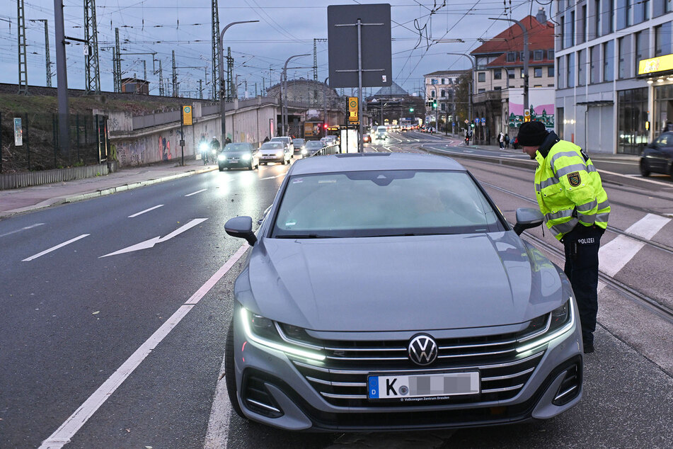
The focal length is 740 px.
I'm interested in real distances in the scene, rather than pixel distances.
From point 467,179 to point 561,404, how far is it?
7.37 feet

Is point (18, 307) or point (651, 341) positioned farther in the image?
point (18, 307)

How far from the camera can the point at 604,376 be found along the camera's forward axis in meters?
4.77

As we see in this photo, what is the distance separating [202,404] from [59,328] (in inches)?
100

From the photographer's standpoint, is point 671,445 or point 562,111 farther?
point 562,111

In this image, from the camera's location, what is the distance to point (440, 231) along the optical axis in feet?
15.4

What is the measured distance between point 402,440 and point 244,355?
96cm

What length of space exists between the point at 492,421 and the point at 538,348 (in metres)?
0.41

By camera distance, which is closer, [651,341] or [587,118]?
[651,341]

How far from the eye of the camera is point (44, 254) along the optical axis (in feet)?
35.2

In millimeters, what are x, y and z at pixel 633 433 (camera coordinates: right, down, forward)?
(1533, 1081, 3814)

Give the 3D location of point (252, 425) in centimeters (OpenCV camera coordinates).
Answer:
(-45, 110, 402)

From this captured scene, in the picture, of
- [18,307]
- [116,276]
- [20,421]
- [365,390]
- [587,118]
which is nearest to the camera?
[365,390]

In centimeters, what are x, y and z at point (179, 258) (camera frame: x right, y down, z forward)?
(-214, 47, 1005)

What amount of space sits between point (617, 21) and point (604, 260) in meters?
41.6

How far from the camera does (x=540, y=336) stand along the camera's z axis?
3.50m

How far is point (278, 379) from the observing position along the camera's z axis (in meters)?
3.46

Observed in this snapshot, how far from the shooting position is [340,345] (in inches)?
133

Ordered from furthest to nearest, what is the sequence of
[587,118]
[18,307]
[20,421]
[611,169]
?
[587,118] → [611,169] → [18,307] → [20,421]

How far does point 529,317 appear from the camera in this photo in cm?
348

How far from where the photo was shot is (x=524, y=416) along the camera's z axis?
3.48 meters

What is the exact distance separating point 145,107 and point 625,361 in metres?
54.9

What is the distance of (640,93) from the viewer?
43281mm
